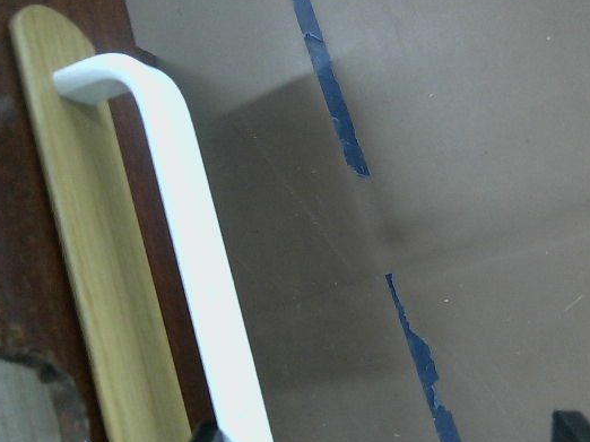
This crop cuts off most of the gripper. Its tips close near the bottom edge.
Q1. In the image from the wrist camera, what shift lines the gripper up on the white bar handle located at (201, 283) in centimeters?
A1. left by 5; up by 5

Q2. How far is the white bar handle located at (201, 283) from me, looking through this camera in centimeters? Number only.
A2. 14

